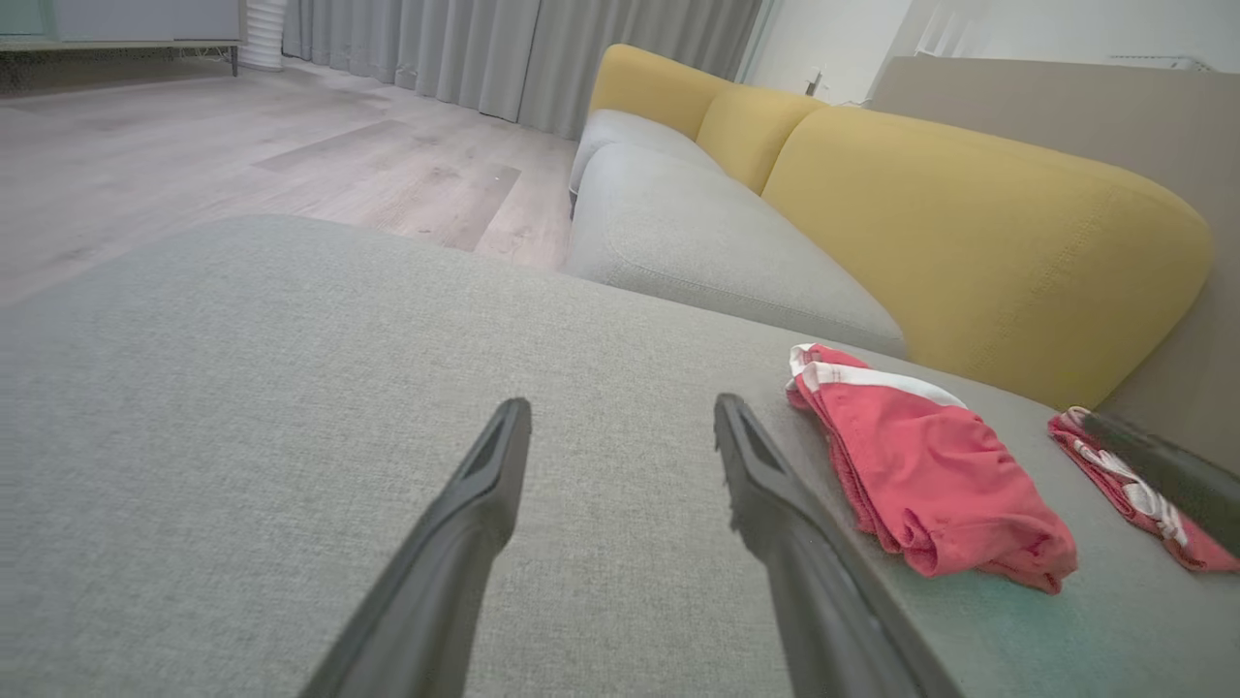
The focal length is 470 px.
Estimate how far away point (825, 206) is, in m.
1.249
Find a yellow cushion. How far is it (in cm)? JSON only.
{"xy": [1027, 253], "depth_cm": 68.5}
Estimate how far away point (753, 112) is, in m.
1.927
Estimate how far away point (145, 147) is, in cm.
132.7
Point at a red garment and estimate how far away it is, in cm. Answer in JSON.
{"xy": [949, 505], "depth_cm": 26.3}
